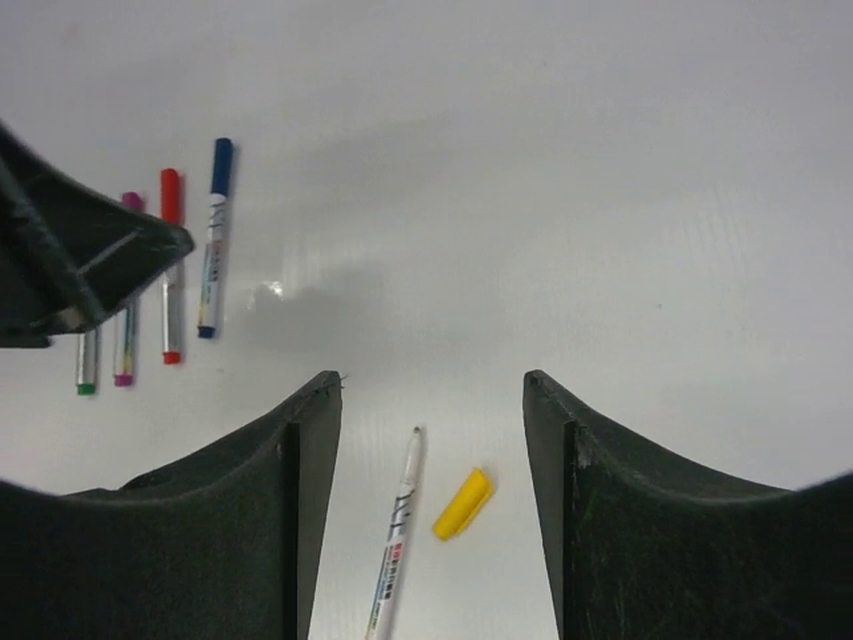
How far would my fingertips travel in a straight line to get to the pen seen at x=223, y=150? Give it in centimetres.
29.4 centimetres
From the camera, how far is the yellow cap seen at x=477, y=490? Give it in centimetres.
27.6 centimetres
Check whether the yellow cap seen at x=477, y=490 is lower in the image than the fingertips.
yes
